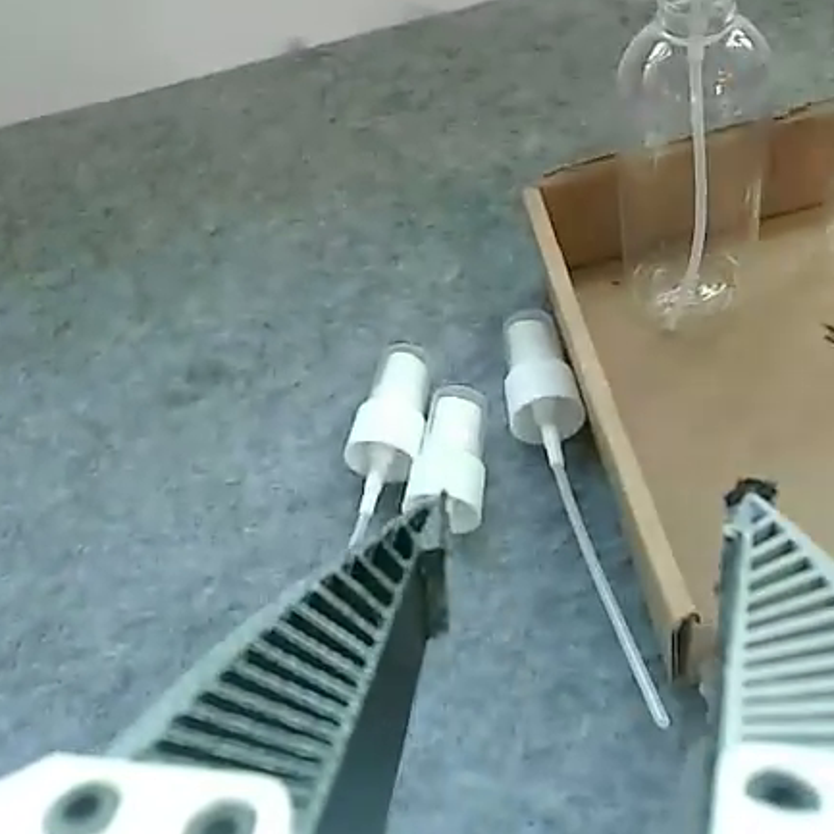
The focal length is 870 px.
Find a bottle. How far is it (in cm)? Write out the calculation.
Location: (692, 72)
Edge pixels: (627, 131), (762, 129)
Apparent size = √((762 − 627)² + (131 − 129)²) = 135 px
Physical size ≈ 3.6 cm
Depth = focal length × physical size ÷ apparent size = 870 × 3.6 ÷ 135 = 23.2 cm
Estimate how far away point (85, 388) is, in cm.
31.9
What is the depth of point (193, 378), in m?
0.312
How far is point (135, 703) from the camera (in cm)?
24.2
